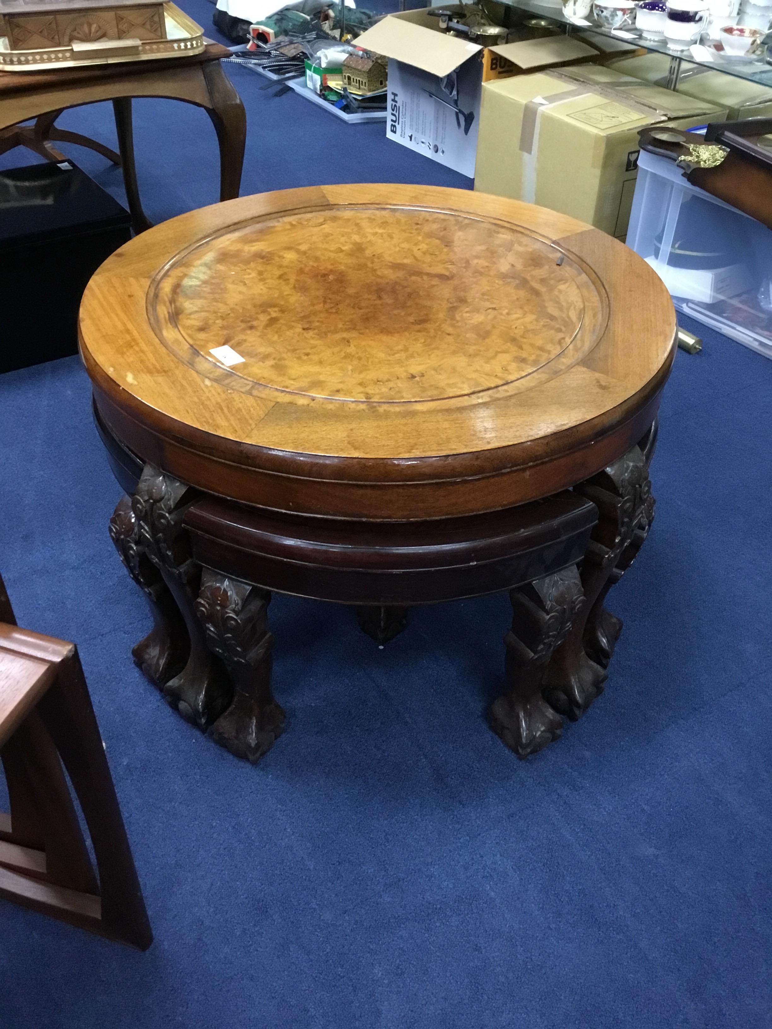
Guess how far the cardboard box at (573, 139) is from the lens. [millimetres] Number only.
2455
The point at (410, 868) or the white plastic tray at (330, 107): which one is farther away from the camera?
white plastic tray at (330, 107)
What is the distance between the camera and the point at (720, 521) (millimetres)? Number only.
2024
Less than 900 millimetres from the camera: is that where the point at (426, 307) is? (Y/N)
N
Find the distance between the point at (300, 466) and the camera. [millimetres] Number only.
1481
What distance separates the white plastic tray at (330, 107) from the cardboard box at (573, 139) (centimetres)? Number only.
112.3
